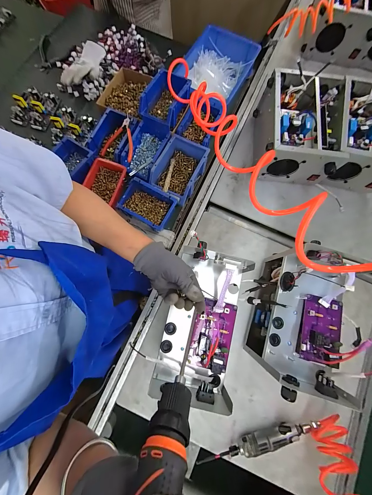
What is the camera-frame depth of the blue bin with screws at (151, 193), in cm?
56.4
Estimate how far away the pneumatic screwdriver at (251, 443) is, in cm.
50.0
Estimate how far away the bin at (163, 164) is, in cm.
60.1
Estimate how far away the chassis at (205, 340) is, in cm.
42.1
